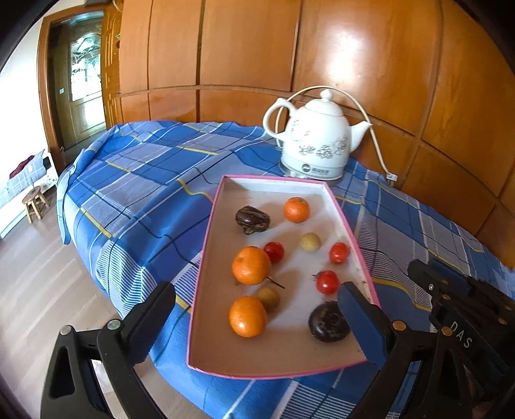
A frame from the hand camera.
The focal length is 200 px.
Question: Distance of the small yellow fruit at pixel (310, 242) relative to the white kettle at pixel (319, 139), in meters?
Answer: 0.213 m

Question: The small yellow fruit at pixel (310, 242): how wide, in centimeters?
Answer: 2.7 cm

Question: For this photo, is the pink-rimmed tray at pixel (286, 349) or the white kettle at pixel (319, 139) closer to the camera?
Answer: The pink-rimmed tray

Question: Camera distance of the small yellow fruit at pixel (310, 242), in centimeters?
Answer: 24.6 cm

